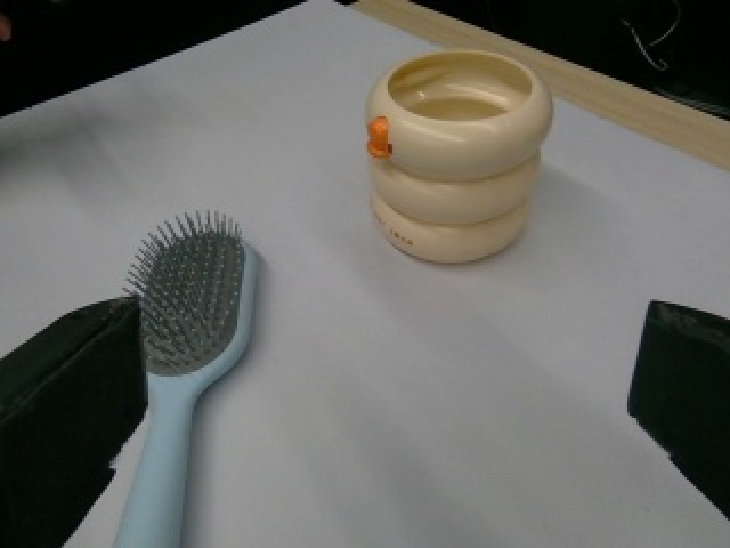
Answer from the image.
Looking at point (423,76) and the hairbrush at (185,343), the one further back is point (423,76).
The cup at (455,156) lies at roughly 254 millimeters from the camera.
Between point (347,51) and point (163,268), the one lying at greater depth is point (347,51).
From where the picture was taken, point (614,213) is about 341 millimeters away.
